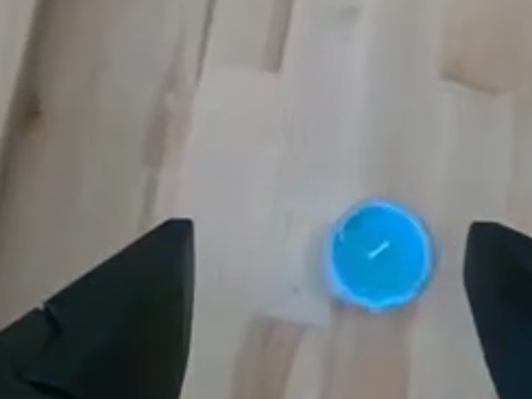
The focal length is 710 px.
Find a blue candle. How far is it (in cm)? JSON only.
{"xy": [382, 247], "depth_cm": 33.8}
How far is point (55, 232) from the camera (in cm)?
36.5
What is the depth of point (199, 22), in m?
0.401
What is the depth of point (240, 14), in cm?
40.4
